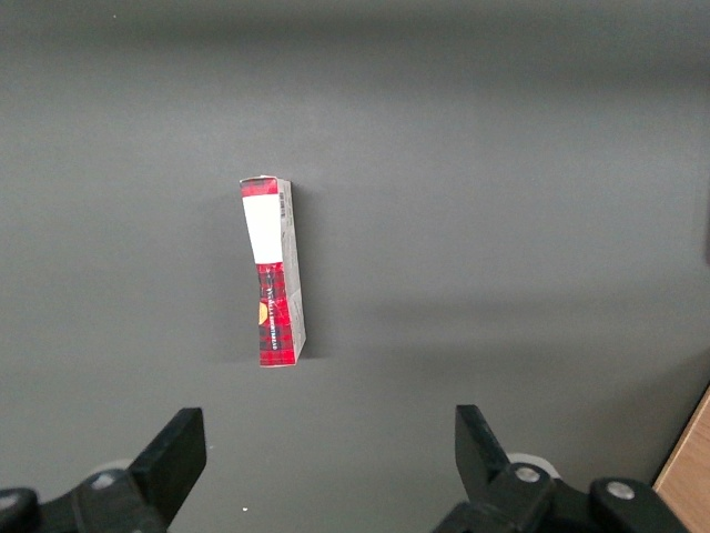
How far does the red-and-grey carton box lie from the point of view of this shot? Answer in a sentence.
From the viewpoint of this photo, the red-and-grey carton box is 470 mm away.
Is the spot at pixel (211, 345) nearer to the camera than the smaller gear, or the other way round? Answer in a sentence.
I can't spot any smaller gear.
